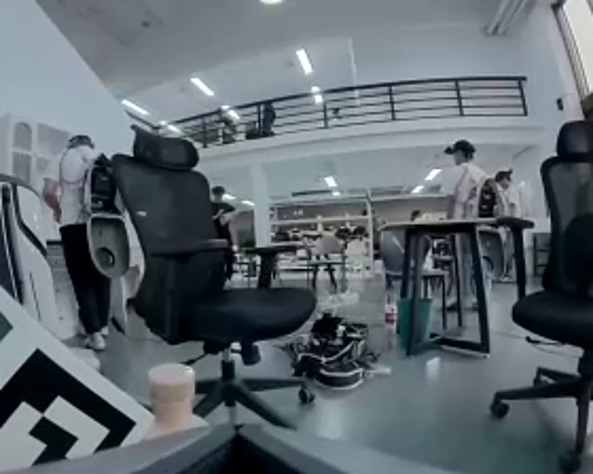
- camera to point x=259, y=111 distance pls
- 6.81 m
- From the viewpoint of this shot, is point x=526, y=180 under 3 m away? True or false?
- false
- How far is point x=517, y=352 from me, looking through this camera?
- 1.73 m
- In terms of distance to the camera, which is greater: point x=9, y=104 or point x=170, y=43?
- point x=170, y=43
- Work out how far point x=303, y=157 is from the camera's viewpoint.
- 6.21 m
